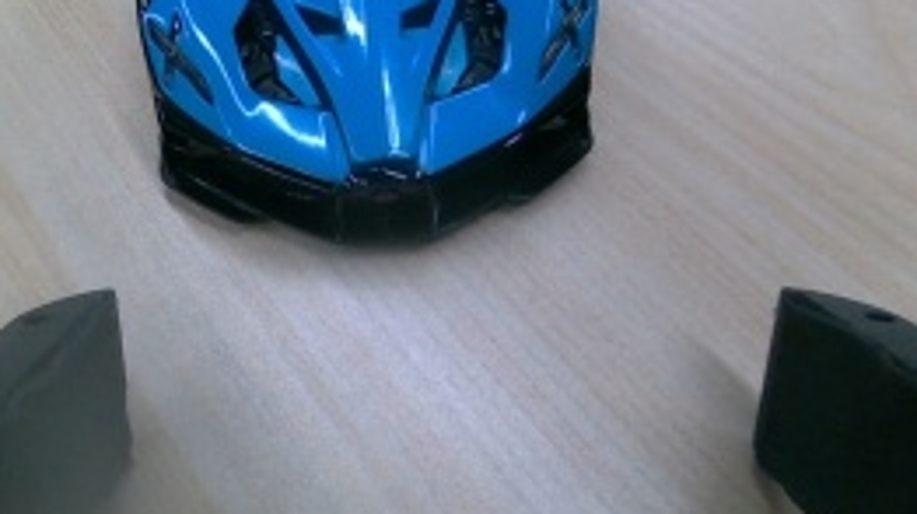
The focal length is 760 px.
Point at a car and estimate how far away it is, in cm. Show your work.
Position in the image: (369, 22)
Edge pixels: (145, 52), (593, 52)
Size in pixels = 593 - 145 = 448 px
True size ≈ 6.6 cm
Depth = focal length * true size / size in pixels = 760 * 6.6 / 448 = 11.2 cm
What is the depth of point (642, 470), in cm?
10.3
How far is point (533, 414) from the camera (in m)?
0.11
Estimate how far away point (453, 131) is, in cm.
10.8
